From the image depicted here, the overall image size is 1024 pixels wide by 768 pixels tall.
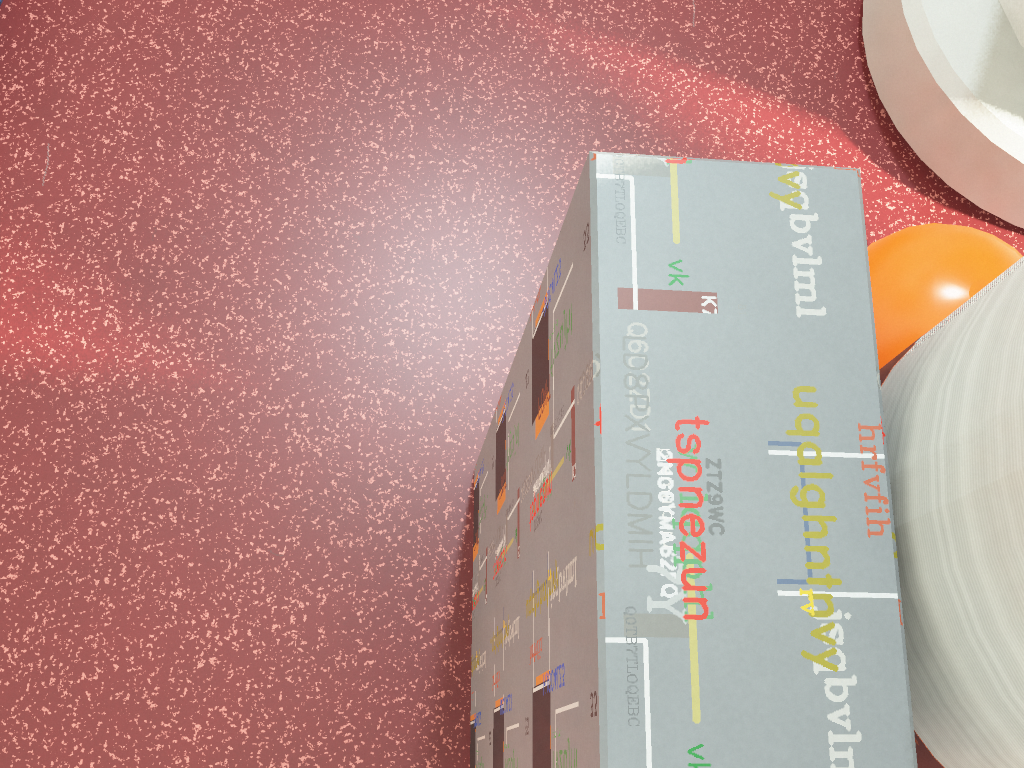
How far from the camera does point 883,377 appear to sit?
0.184 meters

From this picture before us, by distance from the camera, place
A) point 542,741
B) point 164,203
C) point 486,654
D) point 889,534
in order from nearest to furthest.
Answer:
point 889,534
point 542,741
point 486,654
point 164,203

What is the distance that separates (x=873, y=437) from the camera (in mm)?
154

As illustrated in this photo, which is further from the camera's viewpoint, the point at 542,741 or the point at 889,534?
the point at 542,741

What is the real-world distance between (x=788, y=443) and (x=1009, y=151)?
23.3 centimetres

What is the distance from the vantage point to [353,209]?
1.147ft

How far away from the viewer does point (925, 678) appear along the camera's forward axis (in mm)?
155

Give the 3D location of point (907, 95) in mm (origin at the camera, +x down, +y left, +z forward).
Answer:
(-88, -120, 365)

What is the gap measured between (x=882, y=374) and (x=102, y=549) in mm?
210

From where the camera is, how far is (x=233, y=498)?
0.319 meters

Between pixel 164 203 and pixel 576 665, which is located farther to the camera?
pixel 164 203

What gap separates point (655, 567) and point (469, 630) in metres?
0.178

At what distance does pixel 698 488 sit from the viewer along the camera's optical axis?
0.149 meters

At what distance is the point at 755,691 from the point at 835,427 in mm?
35

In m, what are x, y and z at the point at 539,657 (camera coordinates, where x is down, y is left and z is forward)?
(0.043, -0.004, 0.190)

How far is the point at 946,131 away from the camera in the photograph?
35.7cm

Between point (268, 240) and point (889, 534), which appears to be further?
point (268, 240)

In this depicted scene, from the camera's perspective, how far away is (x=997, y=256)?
1.011 ft

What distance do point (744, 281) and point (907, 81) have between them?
236 millimetres

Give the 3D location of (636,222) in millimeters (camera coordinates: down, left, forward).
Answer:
(-21, -17, 160)

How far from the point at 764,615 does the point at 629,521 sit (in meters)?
0.020

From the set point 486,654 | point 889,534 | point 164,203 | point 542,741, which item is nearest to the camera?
point 889,534

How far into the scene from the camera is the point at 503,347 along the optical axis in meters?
0.342
